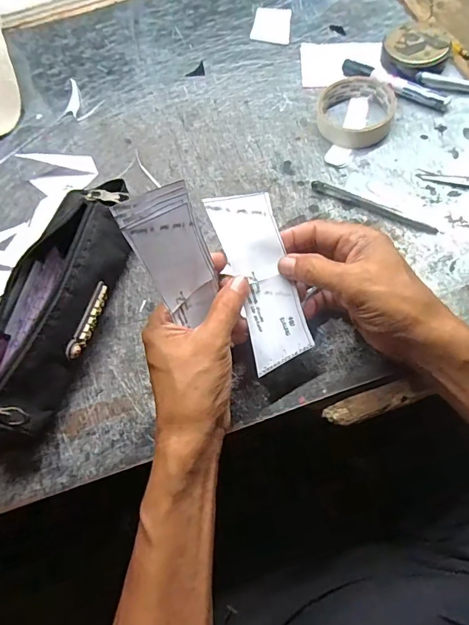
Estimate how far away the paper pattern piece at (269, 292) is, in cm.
33.9
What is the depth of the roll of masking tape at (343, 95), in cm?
48.2
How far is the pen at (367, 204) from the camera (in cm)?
42.9
